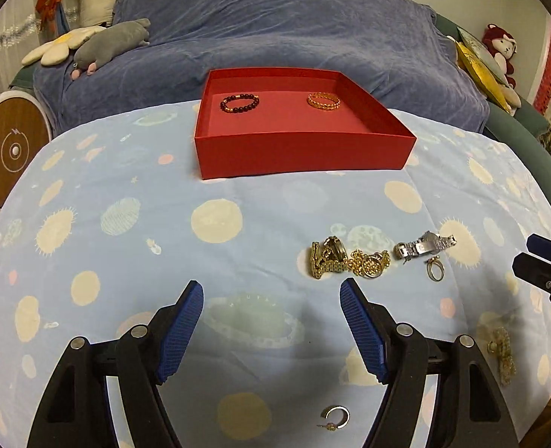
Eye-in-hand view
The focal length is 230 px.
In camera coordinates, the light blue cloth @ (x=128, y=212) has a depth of 19.5 cm.
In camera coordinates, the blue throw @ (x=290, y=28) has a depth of 81.5 cm.
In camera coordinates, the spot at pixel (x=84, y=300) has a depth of 13.7 cm.
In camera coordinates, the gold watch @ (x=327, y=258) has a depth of 17.0 cm.
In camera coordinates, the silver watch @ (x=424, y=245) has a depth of 18.2 cm.
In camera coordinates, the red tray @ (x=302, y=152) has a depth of 21.8 cm.
